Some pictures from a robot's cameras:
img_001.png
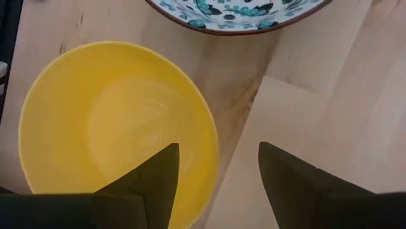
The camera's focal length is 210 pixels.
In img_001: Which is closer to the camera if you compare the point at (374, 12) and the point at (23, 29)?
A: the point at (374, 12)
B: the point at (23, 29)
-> A
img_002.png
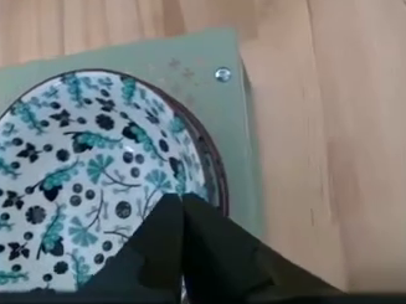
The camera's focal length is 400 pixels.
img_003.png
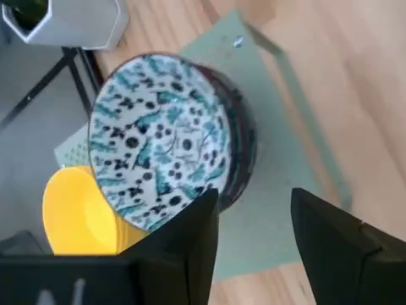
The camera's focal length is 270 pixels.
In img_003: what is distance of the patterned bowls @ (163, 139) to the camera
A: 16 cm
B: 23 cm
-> B
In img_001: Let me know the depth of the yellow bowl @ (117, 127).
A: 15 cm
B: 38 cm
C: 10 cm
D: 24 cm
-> A
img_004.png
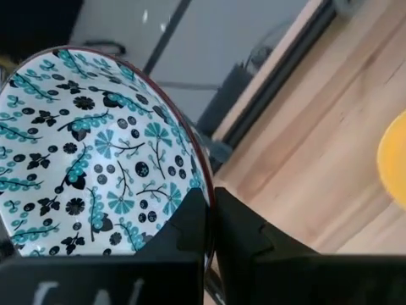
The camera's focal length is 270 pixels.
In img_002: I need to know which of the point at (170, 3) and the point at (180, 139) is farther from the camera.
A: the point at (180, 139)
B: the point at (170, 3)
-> B
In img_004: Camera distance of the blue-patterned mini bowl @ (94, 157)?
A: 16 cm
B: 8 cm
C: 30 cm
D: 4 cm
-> A
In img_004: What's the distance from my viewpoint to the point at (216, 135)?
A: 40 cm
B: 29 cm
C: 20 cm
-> A
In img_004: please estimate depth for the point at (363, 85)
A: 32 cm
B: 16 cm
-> A
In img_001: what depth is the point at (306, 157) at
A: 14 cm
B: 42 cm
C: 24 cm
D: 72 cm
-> A
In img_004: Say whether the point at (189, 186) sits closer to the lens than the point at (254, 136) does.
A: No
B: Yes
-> B
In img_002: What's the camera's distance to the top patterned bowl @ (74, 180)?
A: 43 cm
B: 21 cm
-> B
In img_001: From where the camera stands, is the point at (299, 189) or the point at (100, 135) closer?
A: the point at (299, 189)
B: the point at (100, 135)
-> A
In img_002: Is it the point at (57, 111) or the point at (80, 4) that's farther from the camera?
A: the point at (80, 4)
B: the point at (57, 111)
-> A
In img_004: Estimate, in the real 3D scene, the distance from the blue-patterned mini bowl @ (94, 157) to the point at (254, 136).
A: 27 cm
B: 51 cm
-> A
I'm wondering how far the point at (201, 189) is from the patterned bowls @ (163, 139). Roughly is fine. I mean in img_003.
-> 6 cm
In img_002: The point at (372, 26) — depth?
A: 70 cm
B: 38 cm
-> B
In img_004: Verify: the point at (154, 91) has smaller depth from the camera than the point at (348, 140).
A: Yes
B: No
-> A
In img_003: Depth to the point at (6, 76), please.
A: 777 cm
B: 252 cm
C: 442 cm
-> B
